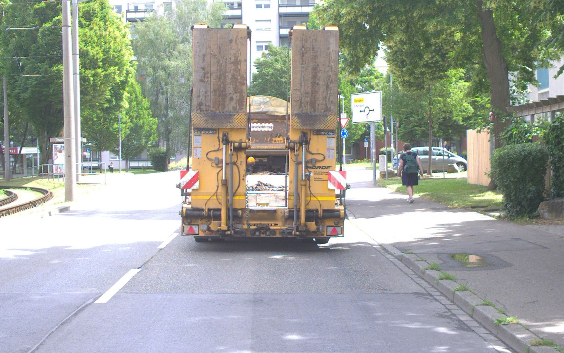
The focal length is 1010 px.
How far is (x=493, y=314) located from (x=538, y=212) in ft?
35.9

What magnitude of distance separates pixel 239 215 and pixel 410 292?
13.9 ft

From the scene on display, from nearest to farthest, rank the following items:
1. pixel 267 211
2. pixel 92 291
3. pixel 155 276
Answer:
pixel 92 291 → pixel 155 276 → pixel 267 211

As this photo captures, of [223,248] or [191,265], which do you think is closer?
[191,265]

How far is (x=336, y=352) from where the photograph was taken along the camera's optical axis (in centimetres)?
790

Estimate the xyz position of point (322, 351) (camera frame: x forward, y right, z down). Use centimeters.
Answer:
(797, 34, 140)

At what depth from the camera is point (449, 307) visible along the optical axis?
10360mm

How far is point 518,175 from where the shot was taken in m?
19.9

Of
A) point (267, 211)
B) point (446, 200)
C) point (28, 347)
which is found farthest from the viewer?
point (446, 200)

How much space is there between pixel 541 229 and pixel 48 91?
48.3 meters

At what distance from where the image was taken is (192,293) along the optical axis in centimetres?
1118

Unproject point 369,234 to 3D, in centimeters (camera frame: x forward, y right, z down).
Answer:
(1945, 172, 118)

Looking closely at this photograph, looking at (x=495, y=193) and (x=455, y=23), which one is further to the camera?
(x=495, y=193)

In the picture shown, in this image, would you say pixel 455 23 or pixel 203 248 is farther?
pixel 455 23

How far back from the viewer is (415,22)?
2893 centimetres

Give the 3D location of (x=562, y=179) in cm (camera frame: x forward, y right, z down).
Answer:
(2066, 581, 14)

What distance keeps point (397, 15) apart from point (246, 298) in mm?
17557

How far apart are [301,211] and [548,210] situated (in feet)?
21.4

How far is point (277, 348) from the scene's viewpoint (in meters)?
8.10

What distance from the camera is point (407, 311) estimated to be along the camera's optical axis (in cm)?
1006

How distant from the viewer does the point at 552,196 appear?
20.0m

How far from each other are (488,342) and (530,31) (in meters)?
23.5

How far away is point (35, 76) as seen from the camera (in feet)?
205
